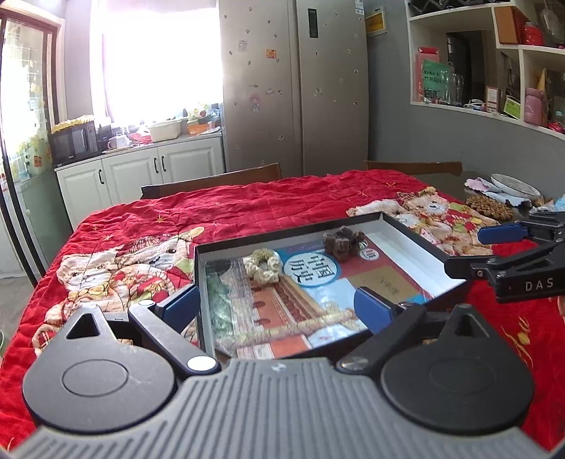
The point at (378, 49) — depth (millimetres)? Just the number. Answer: 1328
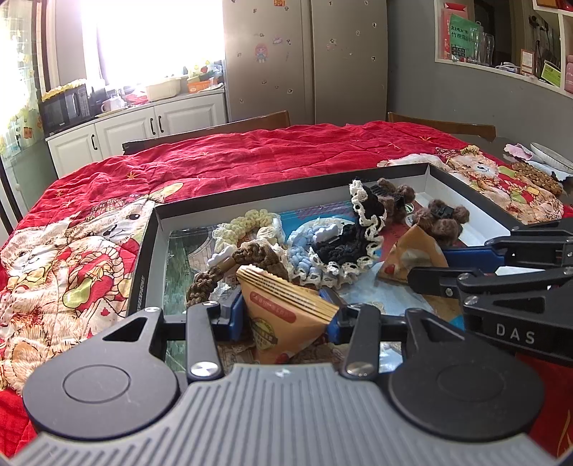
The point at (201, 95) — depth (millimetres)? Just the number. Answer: 1454
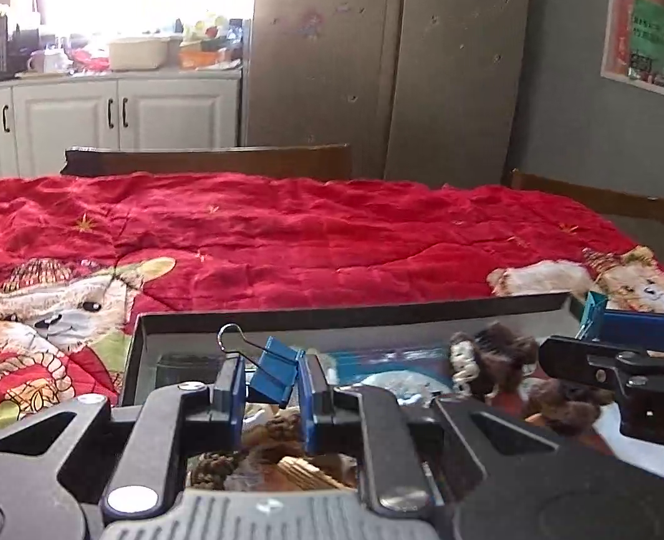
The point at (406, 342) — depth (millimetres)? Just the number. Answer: 302
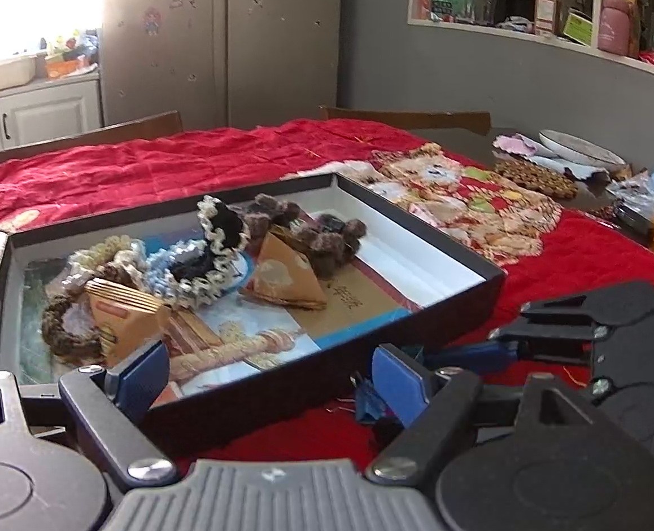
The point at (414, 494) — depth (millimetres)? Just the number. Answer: 57
